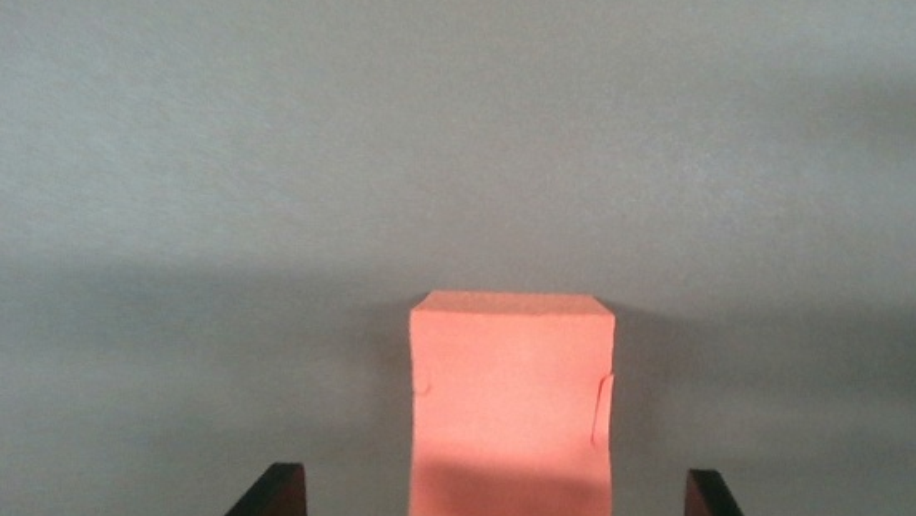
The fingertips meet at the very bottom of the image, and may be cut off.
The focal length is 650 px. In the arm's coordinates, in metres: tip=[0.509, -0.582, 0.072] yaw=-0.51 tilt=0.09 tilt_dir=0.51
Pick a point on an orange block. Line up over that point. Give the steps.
Orange block: at (511, 408)
Spot straight below the gripper: (497, 481)
Gap right in the picture ≈ 0.004 m
Gap up in the picture ≈ 0.021 m
Picture right, in the arm's axes = (cos(yaw), sin(yaw)) = (cos(-0.51), sin(-0.51)) = (0.873, -0.488)
Picture up, in the arm's axes = (-sin(yaw), cos(yaw)) = (0.488, 0.873)
Move = gap right × picture right + gap up × picture up = 0.004 × (0.873, -0.488) + 0.021 × (0.488, 0.873) = (0.014, 0.016) m
Target = tip + move = (0.509, -0.582) + (0.014, 0.016) = (0.523, -0.566) m
Distance to move = √(0.014² + 0.016²) = 0.021 m
Lined up already (within 0.02 m)? 0.021 ≥ 0.02, so no
